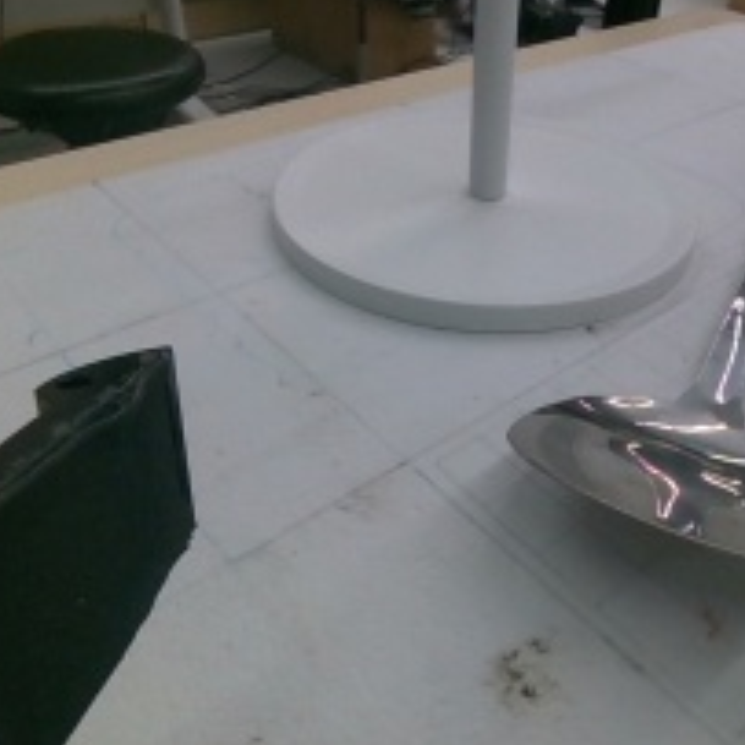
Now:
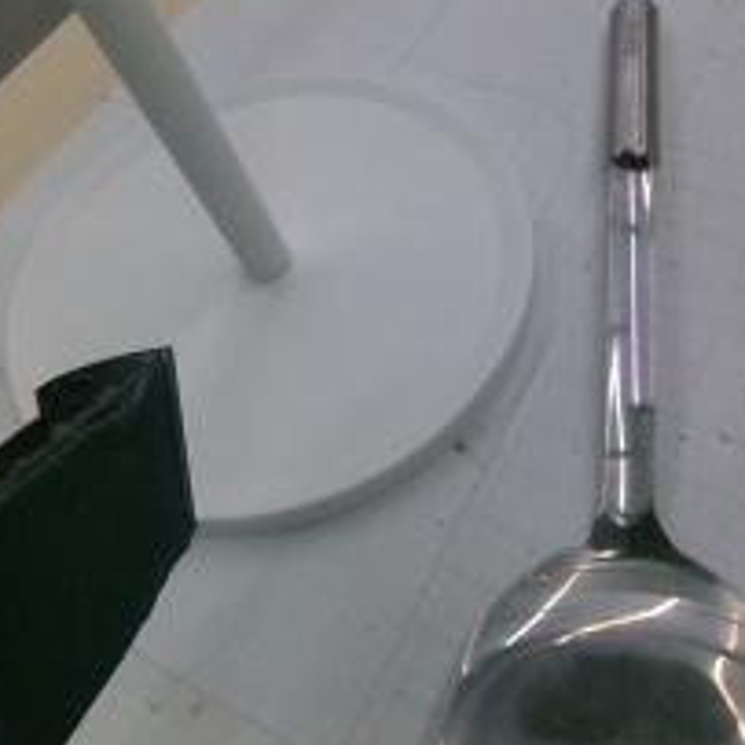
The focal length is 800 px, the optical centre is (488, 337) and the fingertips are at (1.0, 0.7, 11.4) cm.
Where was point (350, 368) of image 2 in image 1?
[522, 256]
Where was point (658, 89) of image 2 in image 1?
out of view
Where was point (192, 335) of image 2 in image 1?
[410, 213]
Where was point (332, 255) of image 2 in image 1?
[535, 203]
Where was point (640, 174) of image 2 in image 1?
out of view
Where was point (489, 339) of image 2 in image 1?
[635, 273]
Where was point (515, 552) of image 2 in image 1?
[611, 393]
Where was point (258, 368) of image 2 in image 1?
[453, 238]
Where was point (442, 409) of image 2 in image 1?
[579, 291]
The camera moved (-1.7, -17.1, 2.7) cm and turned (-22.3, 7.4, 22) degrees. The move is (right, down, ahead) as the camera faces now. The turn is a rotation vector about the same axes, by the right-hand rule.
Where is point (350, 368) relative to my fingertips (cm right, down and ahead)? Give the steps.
Match in image 1: (522, 256)
Lens distortion: small
Corrected for the turn = (522, 256) rotated by (22.3, -7.4, -22) degrees = (315, -70)
Parallax in y = -70 - 368 = -438 px
Pixels from centre = -70 - 337 = -407 px
Depth = (focal length * move down - pixels from centre * move ahead) / parallax = (800 * (-17.1) - (-407) * 2.7) / (-438) = (-13680 - (-1098.9)) / (-438) = -12581.1 / (-438) = 28.7 cm
Right of the camera = (x - centre x) * depth / focal length = (350 - 488) * 28.7 / 800 = -5.0 cm
Down from the camera = (y - centre y) * depth / focal length = (368 - 337) * 28.7 / 800 = 1.1 cm
From the fingertips = (right, down, depth) - fingertips = (-5.0, 1.1, 28.7) - (1.0, 0.7, 11.4) = (-6.0, 0.4, 17.3) cm
Would the fingertips close on that exact spot? no
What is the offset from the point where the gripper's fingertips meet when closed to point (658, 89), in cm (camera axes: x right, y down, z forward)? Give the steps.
Match in image 1: out of view, so can't triangulate
Estimated depth ≈ 34.2 cm
Right of the camera = (x - centre x) * depth / focal length = (658 - 488) * 34.2 / 800 = 7.3 cm
Down from the camera = (y - centre y) * depth / focal length = (89 - 337) * 34.2 / 800 = -10.6 cm
From the fingertips = (right, down, depth) - fingertips = (7.3, -10.6, 34.2) - (1.0, 0.7, 11.4) = (6.3, -11.3, 22.8) cm
Would the fingertips close on that exact spot? no
